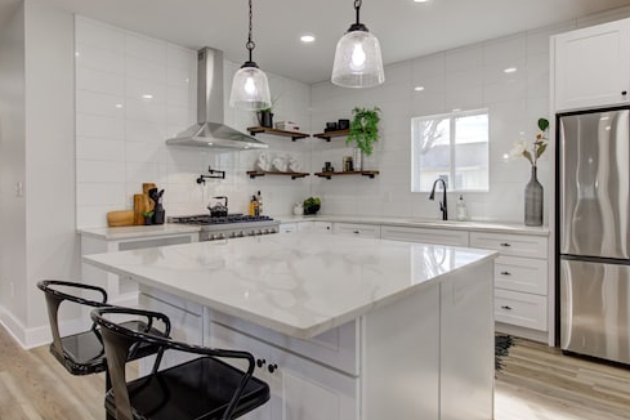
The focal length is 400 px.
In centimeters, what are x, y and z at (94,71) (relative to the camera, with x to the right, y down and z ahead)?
(-190, -120, 345)

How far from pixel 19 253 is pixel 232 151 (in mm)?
2175

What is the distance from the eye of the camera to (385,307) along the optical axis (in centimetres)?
128

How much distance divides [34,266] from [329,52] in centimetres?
333

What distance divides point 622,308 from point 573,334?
0.37 meters

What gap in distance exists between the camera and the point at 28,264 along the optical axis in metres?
3.17

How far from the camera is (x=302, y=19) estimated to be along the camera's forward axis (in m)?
3.41

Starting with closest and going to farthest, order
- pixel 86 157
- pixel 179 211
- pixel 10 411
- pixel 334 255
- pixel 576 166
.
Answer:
pixel 334 255 → pixel 10 411 → pixel 576 166 → pixel 86 157 → pixel 179 211

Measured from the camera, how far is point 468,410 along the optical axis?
6.05 ft

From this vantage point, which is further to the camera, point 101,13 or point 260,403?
point 101,13

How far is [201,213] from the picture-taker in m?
4.33

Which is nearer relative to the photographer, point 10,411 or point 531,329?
point 10,411

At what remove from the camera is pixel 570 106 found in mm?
2905

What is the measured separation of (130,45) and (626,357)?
4.65 meters

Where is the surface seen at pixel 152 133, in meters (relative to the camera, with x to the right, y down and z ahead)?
(-1.56, -0.74, 3.86)

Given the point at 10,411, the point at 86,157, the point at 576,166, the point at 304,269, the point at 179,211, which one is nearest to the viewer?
the point at 304,269

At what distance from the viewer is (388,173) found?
4.73 meters

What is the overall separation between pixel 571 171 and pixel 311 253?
2124 mm

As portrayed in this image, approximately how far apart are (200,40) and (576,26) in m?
3.41

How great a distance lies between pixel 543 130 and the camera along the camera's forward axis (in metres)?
3.44

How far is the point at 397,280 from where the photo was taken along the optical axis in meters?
1.36

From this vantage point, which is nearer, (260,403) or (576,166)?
(260,403)

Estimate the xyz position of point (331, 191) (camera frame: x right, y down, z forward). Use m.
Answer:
(0.23, -0.26, 5.37)
